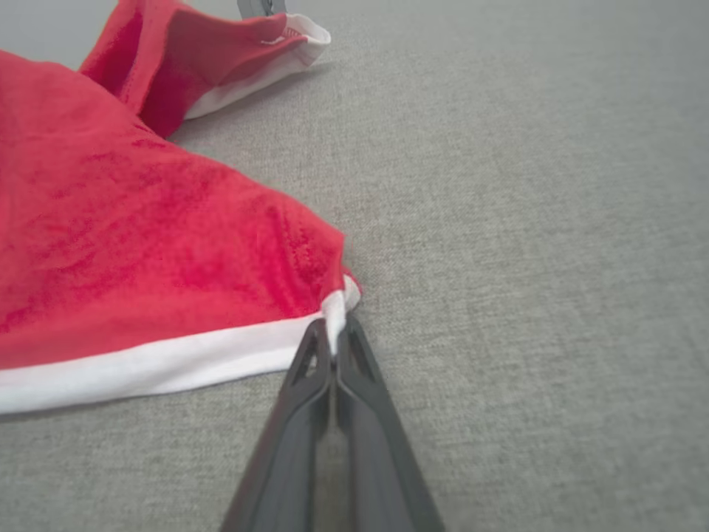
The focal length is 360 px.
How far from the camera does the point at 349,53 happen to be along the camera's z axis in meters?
0.202

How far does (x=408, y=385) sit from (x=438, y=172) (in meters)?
0.076

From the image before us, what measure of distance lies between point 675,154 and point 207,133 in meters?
0.176

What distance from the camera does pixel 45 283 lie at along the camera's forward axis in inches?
3.84

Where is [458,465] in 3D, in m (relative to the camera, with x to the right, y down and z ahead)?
(0.021, 0.041, 0.073)

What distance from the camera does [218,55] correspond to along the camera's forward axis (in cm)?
15.2

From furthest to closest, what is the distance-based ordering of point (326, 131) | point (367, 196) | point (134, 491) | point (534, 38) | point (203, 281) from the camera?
point (534, 38), point (326, 131), point (367, 196), point (203, 281), point (134, 491)

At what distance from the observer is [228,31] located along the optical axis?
0.146m

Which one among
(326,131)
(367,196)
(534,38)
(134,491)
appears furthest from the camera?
(534,38)

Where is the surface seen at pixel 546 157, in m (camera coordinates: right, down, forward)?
(0.063, -0.036, 0.127)

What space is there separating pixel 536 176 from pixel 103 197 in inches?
5.30

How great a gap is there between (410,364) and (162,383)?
0.064 metres

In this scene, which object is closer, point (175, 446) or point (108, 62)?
point (175, 446)

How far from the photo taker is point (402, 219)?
4.62 inches

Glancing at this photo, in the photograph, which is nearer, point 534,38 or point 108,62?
point 108,62

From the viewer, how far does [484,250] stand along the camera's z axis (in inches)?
4.17

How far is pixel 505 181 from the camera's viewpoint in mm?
122

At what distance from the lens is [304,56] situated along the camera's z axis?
0.593ft

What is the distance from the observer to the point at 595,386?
80 millimetres

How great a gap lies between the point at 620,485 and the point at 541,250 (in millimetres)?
58

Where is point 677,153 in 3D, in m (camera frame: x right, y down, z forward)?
(0.102, -0.036, 0.122)

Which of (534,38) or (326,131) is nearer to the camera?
(326,131)

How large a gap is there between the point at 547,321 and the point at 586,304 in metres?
0.011
